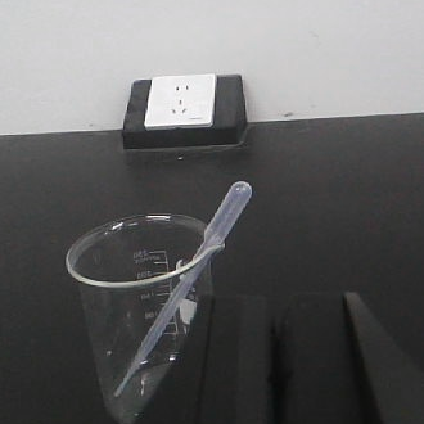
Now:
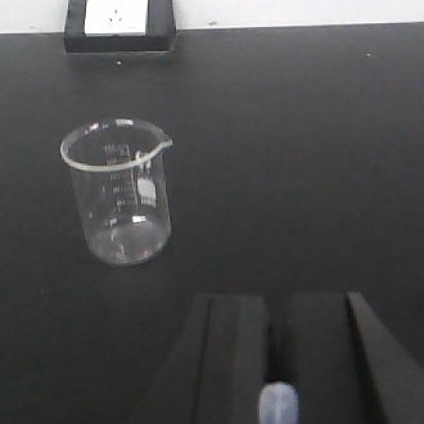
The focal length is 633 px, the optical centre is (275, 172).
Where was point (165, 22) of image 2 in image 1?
[234, 113]
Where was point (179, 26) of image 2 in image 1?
[250, 118]
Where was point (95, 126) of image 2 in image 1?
[120, 225]
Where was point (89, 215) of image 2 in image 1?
[106, 353]
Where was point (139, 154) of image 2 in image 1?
[180, 263]
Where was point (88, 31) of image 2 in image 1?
[148, 124]
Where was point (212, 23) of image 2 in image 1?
[288, 115]
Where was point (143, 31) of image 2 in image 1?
[209, 123]
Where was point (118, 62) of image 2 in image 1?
[180, 157]
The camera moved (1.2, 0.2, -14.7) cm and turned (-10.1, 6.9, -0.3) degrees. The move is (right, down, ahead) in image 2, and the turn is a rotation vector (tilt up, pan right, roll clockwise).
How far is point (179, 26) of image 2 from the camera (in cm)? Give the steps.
In image 1: (250, 118)
Lens distortion: small
With the camera's turn undone = (250, 118) rotated by (10.1, -6.9, 0.3) degrees = (171, 1)
Shift in y = 1 - 26 = -25 px
Pixels from centre = 1 - 172 = -171 px
Depth = (focal length * move down - pixels from centre * move ahead) / shift = (633 * 0.2 - (-171) * (-14.7)) / (-25) = (126.6 - 2513.7) / (-25) = -2387.1 / (-25) = 95.5 cm
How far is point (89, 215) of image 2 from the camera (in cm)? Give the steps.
In image 1: (106, 353)
Lens distortion: small
With the camera's turn undone = (106, 353) rotated by (10.1, -6.9, 0.3) degrees = (28, 240)
Shift in x = 28 - 89 = -61 px
Pixels from centre = 28 - 275 = -247 px
Depth = (focal length * move right - pixels from centre * move ahead) / shift = (633 * 1.2 - (-247) * (-14.7)) / (-61) = (759.6 - 3630.9) / (-61) = -2871.3 / (-61) = 47.1 cm
